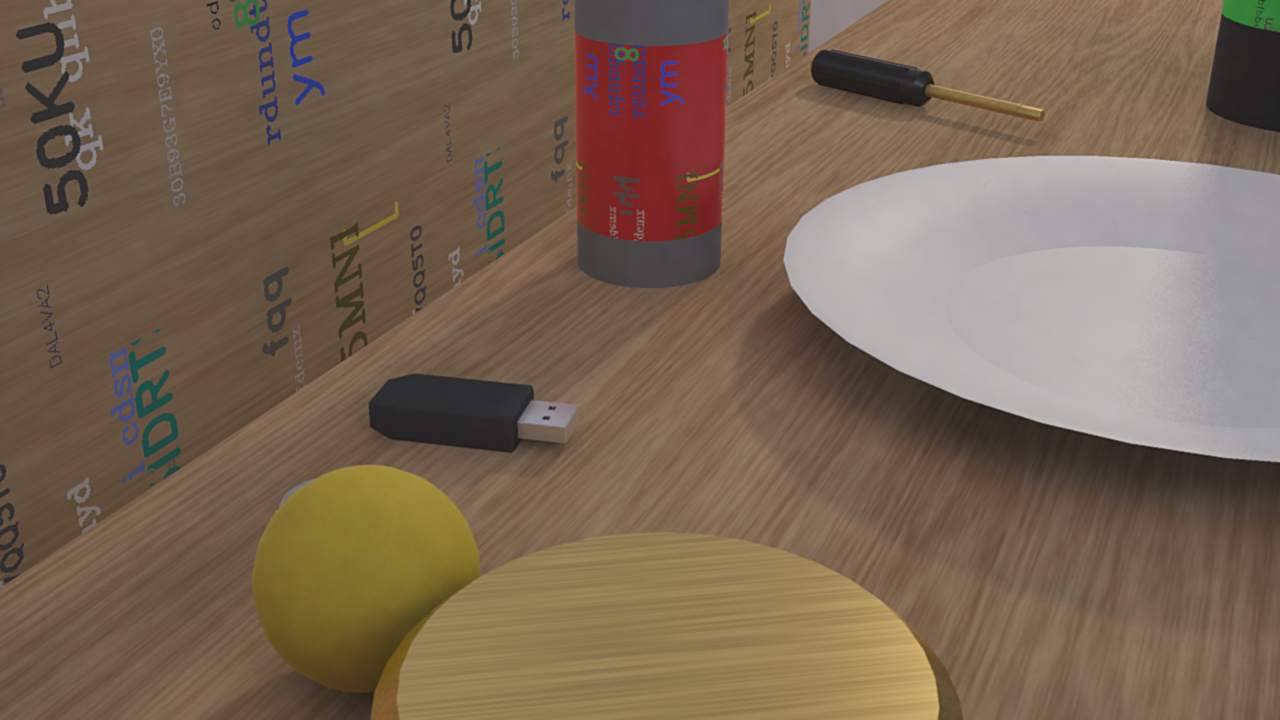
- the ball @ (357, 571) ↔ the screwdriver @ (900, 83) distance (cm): 44
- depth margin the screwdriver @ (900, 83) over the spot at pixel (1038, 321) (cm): 21
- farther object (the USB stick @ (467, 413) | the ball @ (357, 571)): USB stick
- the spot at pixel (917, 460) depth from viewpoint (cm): 34
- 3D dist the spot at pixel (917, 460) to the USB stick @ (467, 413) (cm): 11
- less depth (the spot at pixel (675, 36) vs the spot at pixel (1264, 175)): spot at pixel (675, 36)
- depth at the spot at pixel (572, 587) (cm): 23
